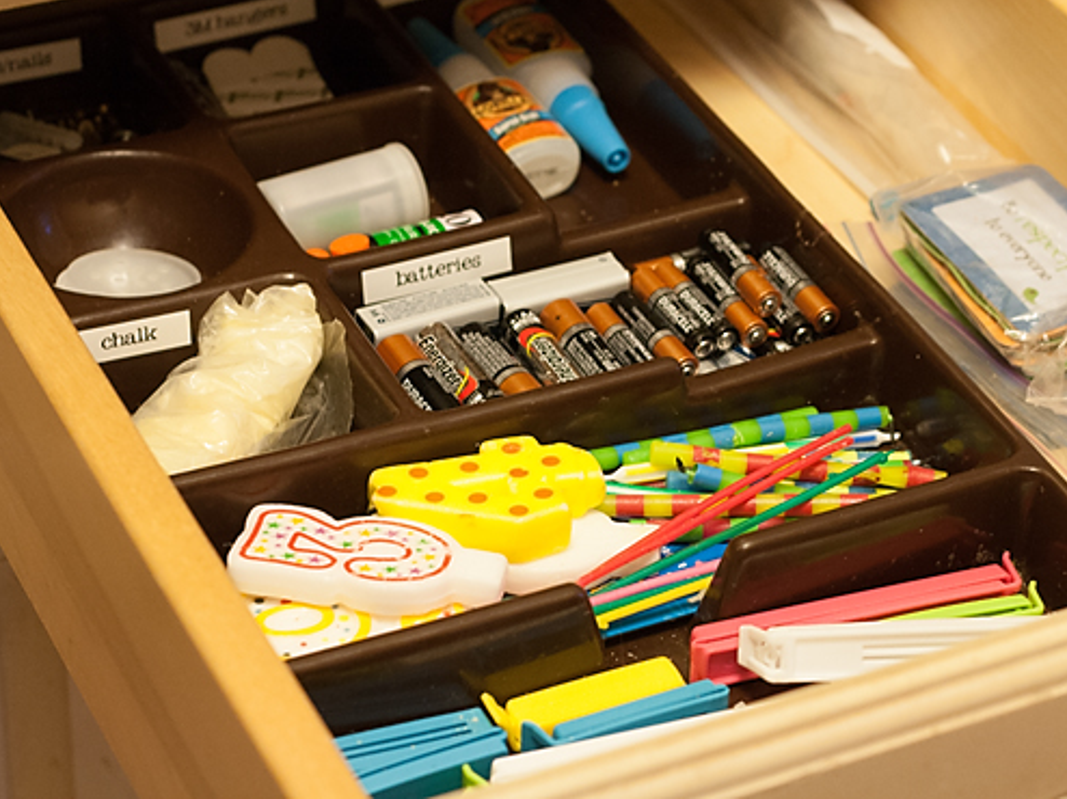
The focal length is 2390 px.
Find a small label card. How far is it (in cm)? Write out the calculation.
Position in the image: (236, 20)
Endpoints: (154, 37), (314, 3)
Apparent span = √((314 − 154)² + (37 − 3)²) = 164 px
Real span ≈ 7.1 cm
Depth = focal length × real span ÷ apparent span = 2390 × 7.1 ÷ 164 = 103.5 cm
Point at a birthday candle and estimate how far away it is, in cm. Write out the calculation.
Position in the image: (800, 476)
Endpoints: (651, 454), (942, 476)
Apparent span = √((942 − 651)² + (476 − 454)²) = 292 px
Real span ≈ 10.3 cm
Depth = focal length × real span ÷ apparent span = 2390 × 10.3 ÷ 292 = 84.3 cm
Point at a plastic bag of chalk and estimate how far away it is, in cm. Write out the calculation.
Position in the image: (251, 383)
Endpoints: (150, 448), (342, 327)
Apparent span = √((342 − 150)² + (448 − 327)²) = 227 px
Real span ≈ 8.1 cm
Depth = focal length × real span ÷ apparent span = 2390 × 8.1 ÷ 227 = 85.3 cm
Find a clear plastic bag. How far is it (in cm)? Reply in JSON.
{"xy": [815, 59], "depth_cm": 102.5}
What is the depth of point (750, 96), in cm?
103.6
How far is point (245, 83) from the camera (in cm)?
102.6
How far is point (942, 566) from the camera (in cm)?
82.9
